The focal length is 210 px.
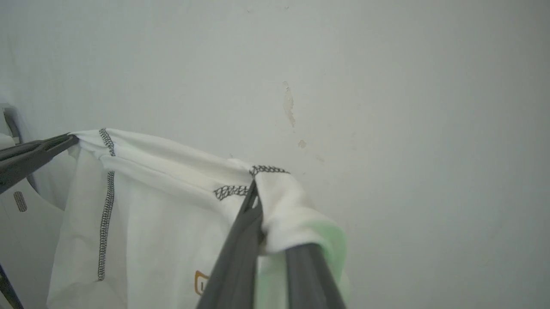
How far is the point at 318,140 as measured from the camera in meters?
0.42

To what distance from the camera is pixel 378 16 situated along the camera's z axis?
0.35m
